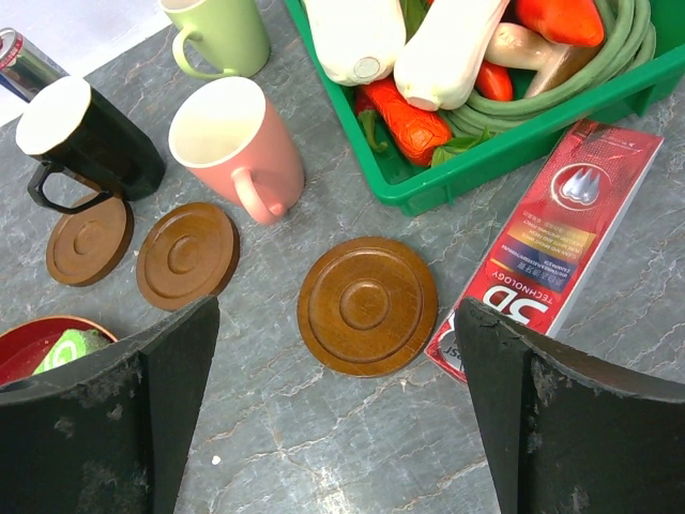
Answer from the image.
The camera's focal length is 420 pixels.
To slide the pale green mug toward the centre of the photo, which side of it should you push on, left or right?
Left

Between the pale green mug and the image centre, which has the larger pixel x-coordinate, the centre or the object?
The centre

Would pulling the red toothpaste box at pixel (531, 275) to the left bring it closer to the centre of the photo?
Yes

